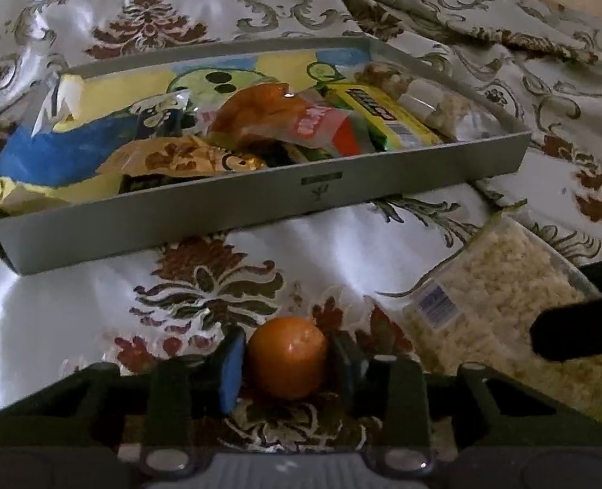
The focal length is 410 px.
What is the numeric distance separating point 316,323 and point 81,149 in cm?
21.8

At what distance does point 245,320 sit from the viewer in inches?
7.04

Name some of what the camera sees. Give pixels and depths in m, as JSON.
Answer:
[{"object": "yellow-and-blue bag", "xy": [74, 137], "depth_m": 0.280}, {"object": "orange packet", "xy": [260, 110], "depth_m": 0.241}, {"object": "grey tray", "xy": [227, 220], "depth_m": 0.209}, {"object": "small orange", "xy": [287, 365], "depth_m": 0.142}]

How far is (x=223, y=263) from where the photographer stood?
0.202 meters

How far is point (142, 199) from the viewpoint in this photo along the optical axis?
17.8 centimetres

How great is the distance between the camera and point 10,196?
156 mm

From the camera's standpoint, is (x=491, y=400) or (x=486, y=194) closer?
(x=491, y=400)

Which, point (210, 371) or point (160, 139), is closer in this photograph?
point (210, 371)

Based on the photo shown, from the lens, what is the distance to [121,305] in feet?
0.554

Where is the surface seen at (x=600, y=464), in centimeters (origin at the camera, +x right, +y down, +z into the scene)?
(4.9, 3.6, 4.5)

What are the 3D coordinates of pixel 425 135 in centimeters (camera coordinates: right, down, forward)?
(8.7, -7.5, 26.6)

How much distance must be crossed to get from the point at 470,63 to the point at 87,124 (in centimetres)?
41.8

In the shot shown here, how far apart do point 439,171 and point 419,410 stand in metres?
0.200

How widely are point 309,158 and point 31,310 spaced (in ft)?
0.512

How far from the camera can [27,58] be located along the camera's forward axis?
345mm

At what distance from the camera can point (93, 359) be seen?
0.143m

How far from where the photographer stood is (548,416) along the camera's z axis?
0.064 m

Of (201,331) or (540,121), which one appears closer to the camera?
(201,331)
